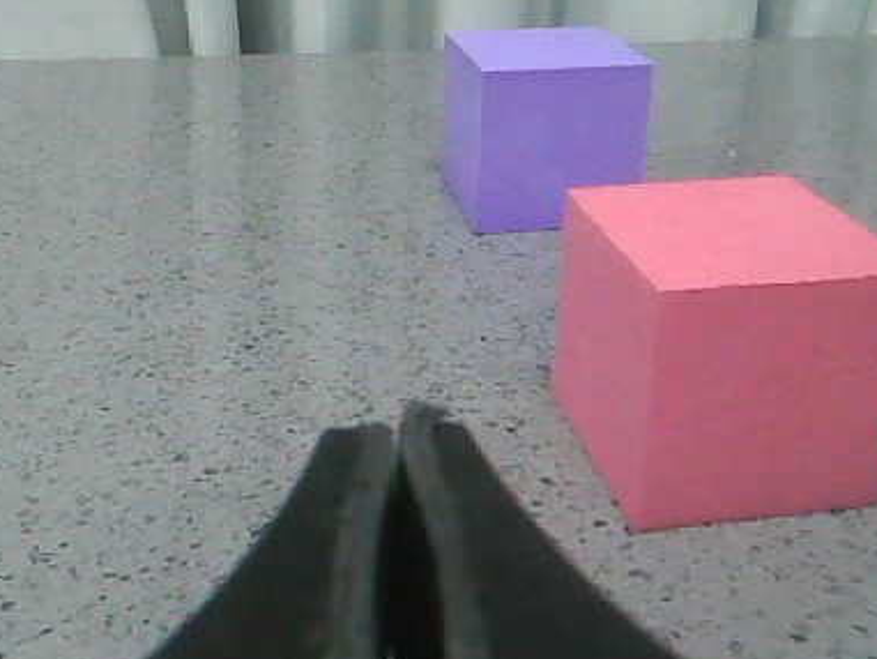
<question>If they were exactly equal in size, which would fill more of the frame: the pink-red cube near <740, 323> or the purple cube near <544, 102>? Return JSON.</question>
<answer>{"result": "the pink-red cube"}</answer>
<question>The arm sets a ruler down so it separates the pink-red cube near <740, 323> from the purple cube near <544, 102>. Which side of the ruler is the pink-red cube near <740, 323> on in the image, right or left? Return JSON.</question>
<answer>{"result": "right"}</answer>
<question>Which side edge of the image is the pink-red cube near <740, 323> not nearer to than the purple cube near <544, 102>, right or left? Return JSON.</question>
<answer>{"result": "left"}</answer>
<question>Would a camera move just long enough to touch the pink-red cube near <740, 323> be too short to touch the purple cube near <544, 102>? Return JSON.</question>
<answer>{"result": "yes"}</answer>
